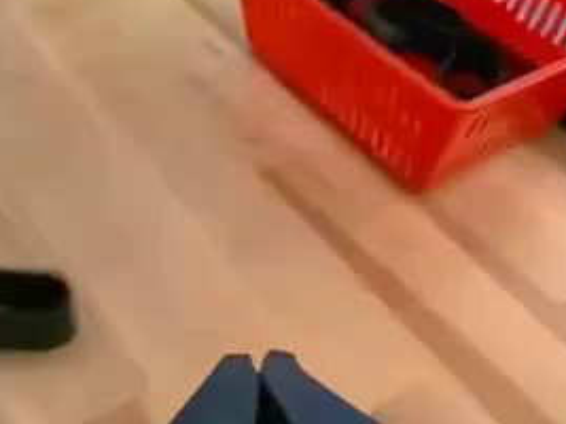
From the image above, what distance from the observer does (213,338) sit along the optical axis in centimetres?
23.7

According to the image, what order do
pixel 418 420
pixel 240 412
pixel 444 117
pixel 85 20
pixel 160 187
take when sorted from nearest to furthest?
pixel 240 412
pixel 418 420
pixel 444 117
pixel 160 187
pixel 85 20

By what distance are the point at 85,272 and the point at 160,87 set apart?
4.54 inches

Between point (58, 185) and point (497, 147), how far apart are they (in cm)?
18.7

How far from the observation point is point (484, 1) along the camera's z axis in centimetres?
35.2

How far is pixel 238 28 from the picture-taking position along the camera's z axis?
37.2 cm

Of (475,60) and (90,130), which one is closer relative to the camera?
(90,130)

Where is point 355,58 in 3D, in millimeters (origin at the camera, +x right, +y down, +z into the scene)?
(27, -60, 282)

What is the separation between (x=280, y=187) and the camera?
0.961ft

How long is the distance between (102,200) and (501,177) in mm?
171

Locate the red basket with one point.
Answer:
(558, 41)

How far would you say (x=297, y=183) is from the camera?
0.295m

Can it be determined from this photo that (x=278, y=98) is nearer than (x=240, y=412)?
No

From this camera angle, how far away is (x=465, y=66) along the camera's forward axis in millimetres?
330

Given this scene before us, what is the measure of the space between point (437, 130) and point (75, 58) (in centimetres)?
18.3

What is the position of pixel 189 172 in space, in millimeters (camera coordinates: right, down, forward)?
(-40, -16, 293)

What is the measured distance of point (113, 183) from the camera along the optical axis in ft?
0.927

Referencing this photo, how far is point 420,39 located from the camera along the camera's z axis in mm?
343
